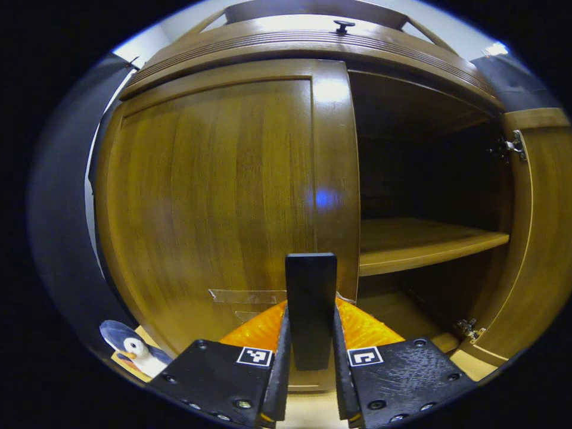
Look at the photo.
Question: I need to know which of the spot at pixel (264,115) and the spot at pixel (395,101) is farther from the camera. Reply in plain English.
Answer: the spot at pixel (395,101)

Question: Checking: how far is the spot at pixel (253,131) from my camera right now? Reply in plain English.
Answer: About 12.8 centimeters.

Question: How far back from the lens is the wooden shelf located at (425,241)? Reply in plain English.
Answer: The camera is 16.6 centimeters from the wooden shelf located at (425,241).

